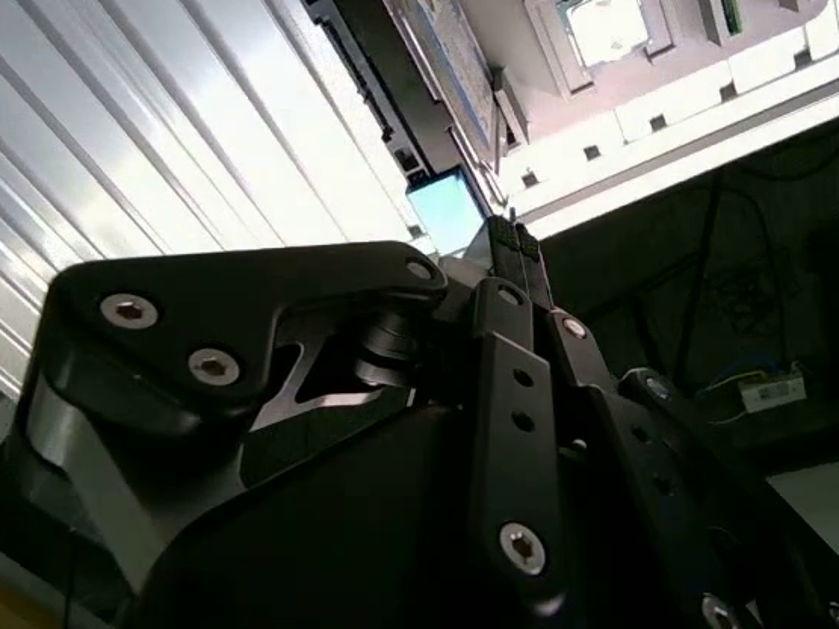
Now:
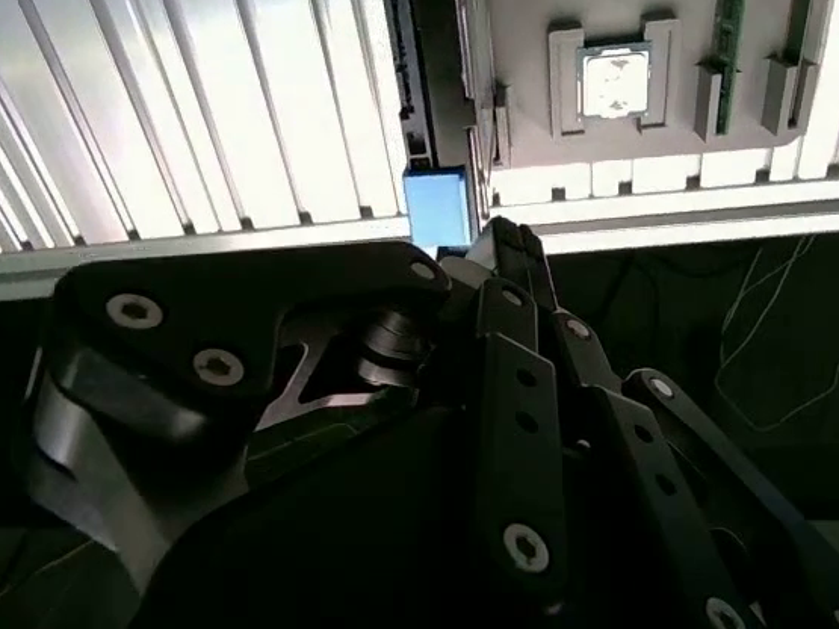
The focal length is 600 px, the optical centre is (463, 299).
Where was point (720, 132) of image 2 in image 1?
[734, 31]
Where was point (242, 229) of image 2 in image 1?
hidden
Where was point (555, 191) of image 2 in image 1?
[587, 150]
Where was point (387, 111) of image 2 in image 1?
hidden
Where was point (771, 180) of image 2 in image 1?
[815, 59]
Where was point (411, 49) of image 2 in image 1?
[370, 75]
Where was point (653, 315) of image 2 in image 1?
[761, 233]
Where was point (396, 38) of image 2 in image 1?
[352, 70]
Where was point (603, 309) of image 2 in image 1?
[704, 243]
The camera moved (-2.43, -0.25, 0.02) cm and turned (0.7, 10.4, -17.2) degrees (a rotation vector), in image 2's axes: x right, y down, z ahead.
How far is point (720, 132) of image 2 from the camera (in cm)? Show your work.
In image 1: (734, 31)
Lens distortion: small
Without the rotation = (734, 31) rotated by (-0.7, -10.4, 17.2) degrees = (671, 128)
Disparity in x = 671 - 720 = -49 px
Pixels from centre = 671 - 463 = 208 px
Depth = (focal length × move right - pixels from centre × move ahead) / disparity = (600 × (-2.43) - 208 × 0.02) / (-49) = (-1458 - 4.16) / (-49) = -1462.16 / (-49) = 29.8 cm
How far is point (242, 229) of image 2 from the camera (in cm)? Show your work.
In image 1: hidden, so can't triangulate
Depth ≈ 38.8 cm
